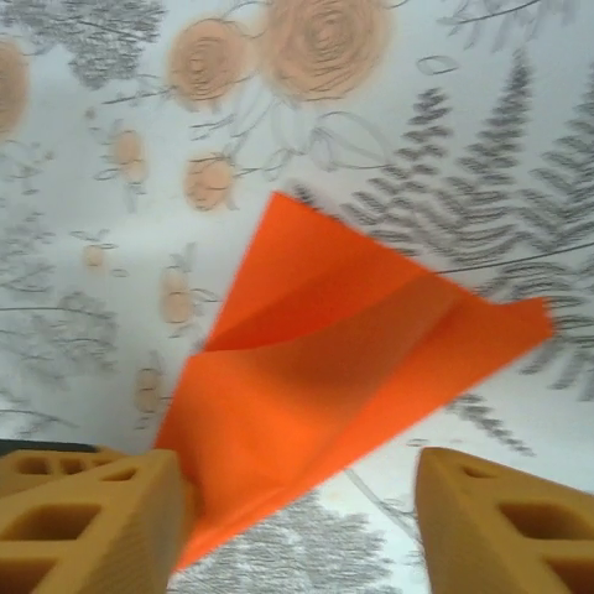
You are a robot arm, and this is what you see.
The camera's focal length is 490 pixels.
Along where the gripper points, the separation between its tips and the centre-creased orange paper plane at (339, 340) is 0.05 m.
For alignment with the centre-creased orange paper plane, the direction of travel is right.
